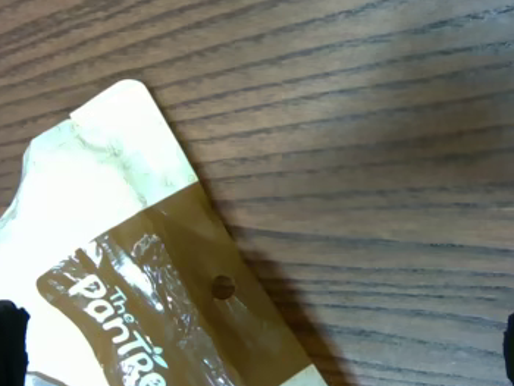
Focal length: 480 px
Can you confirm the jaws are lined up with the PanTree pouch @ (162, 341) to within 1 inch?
No.
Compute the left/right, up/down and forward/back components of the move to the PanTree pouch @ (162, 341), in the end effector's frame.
Left: 1.4 inches, down: 1.7 inches and forward: 1.5 inches.
